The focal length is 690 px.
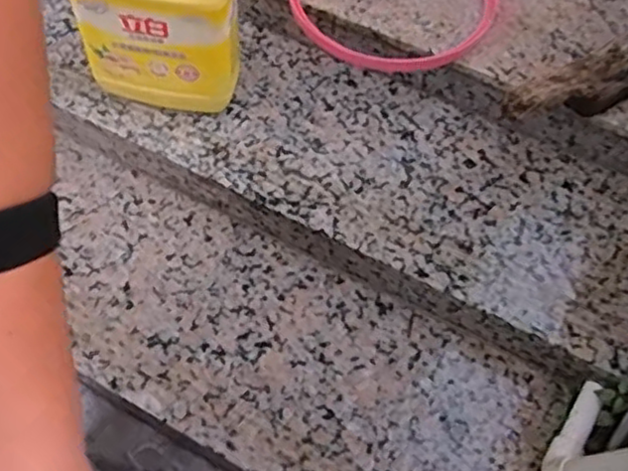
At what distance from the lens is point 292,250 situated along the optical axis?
82.5 cm

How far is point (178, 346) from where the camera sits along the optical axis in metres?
0.76

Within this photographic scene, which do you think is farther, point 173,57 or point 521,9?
point 521,9

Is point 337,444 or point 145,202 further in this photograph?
point 145,202

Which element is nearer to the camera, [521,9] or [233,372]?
[233,372]

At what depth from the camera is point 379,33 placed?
0.82 m

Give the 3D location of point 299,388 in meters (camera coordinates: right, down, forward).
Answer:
(-0.017, 0.162, 0.748)

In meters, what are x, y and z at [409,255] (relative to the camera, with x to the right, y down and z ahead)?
(0.102, 0.021, 0.752)

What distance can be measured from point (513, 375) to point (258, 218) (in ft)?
1.10

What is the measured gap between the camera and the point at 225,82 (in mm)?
790

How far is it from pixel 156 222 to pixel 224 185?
107 millimetres

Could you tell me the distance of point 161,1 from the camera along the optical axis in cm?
68.7

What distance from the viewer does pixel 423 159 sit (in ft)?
2.67

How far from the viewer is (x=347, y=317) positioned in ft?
2.58

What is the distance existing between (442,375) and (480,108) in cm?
31.7

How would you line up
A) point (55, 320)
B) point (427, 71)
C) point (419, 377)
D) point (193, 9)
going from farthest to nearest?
1. point (427, 71)
2. point (419, 377)
3. point (193, 9)
4. point (55, 320)

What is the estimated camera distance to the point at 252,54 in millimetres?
885

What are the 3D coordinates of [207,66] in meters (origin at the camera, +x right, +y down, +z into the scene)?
(-0.118, -0.187, 0.749)

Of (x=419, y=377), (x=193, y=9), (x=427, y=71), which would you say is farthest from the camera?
(x=427, y=71)

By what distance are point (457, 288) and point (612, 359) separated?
16.0cm

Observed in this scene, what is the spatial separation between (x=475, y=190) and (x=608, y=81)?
0.18 m

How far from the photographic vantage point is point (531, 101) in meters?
0.68

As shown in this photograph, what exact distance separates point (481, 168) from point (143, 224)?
1.337ft
